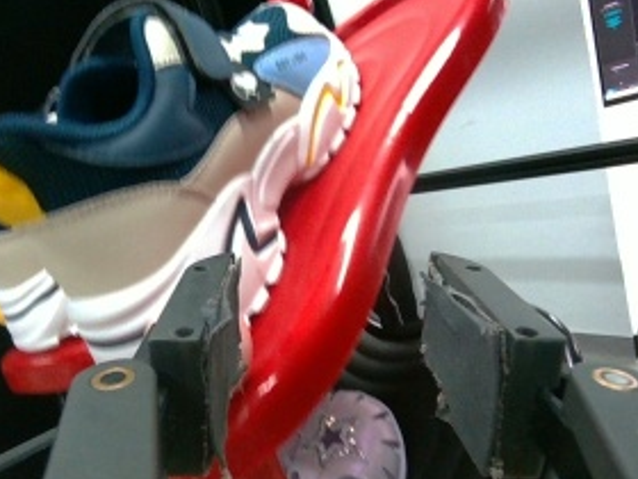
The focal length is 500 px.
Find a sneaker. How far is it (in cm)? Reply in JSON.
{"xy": [201, 117], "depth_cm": 17.8}
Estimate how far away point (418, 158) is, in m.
0.195
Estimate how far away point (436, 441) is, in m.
0.319
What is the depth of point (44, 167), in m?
0.151
